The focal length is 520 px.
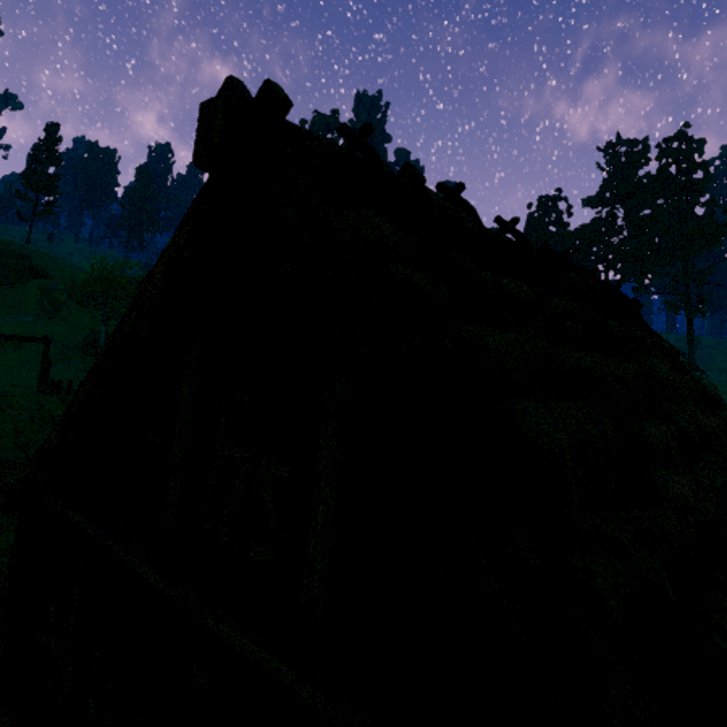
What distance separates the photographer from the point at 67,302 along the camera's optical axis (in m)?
60.6

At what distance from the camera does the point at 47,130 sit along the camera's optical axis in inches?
2483

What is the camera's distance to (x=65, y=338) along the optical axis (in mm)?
54080

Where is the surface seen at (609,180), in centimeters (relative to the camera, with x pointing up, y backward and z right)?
(2479, -6794, 3314)

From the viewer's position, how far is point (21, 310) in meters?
56.4

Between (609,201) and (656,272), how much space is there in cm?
1131

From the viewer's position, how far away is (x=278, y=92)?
414 centimetres

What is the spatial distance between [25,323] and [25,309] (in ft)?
11.0

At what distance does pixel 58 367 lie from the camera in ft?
152

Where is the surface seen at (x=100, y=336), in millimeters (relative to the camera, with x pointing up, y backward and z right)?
(2736, -49923, -25586)

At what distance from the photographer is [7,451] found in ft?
87.2

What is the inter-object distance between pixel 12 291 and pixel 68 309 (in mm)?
5936

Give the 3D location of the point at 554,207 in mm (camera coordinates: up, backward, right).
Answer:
(22178, -71613, 27055)

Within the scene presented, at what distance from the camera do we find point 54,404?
33011 millimetres

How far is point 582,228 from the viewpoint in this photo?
64.9 metres
